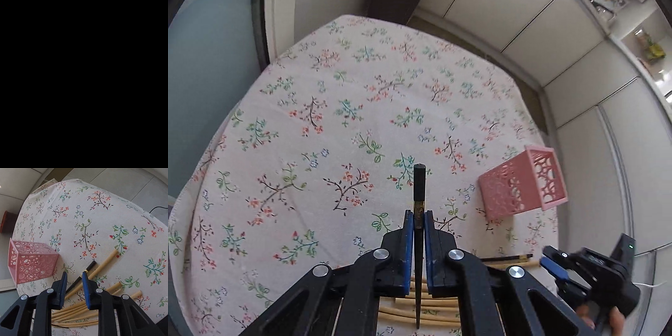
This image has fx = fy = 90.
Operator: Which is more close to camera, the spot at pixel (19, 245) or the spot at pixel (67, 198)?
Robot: spot at pixel (19, 245)
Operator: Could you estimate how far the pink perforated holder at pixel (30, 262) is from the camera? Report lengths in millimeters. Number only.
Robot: 136
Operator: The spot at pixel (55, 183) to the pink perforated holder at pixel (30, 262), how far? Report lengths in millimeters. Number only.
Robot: 425
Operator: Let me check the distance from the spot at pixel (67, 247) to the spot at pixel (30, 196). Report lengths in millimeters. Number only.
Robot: 326
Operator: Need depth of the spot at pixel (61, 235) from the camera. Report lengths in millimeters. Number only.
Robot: 195
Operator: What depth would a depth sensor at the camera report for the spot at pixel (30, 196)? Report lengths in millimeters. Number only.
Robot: 274
